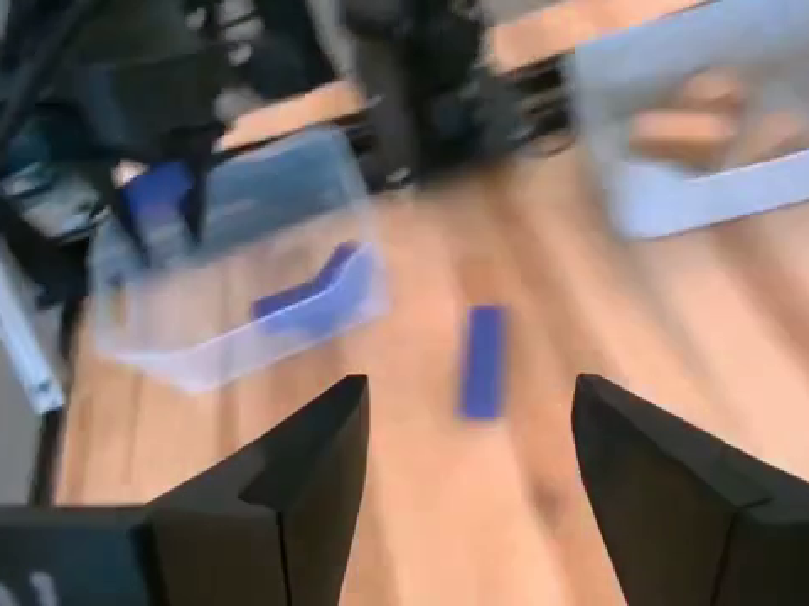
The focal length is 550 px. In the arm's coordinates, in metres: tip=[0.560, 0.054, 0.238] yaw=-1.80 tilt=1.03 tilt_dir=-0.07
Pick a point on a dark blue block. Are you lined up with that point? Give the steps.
Dark blue block: at (486, 339)
Where the gripper would land if lowered vertically: (550, 596)
Gap right in the picture ≈ -0.019 m
Gap up in the picture ≈ 0.149 m
Picture right, in the arm's axes = (cos(yaw), sin(yaw)) = (cos(-1.80), sin(-1.80)) = (-0.227, -0.974)
Picture up, in the arm's axes = (-sin(yaw), cos(yaw)) = (0.974, -0.227)
Move = gap right · picture right + gap up · picture up = -0.019 · (-0.227, -0.974) + 0.149 · (0.974, -0.227) = (0.149, -0.015) m
New position = tip + move = (0.560, 0.054) + (0.149, -0.015) = (0.709, 0.039) m
Length of the move = √(0.149² + (-0.015)²) = 0.150 m
Lined up (within 0.02 m)? 0.150 ≥ 0.02, so no
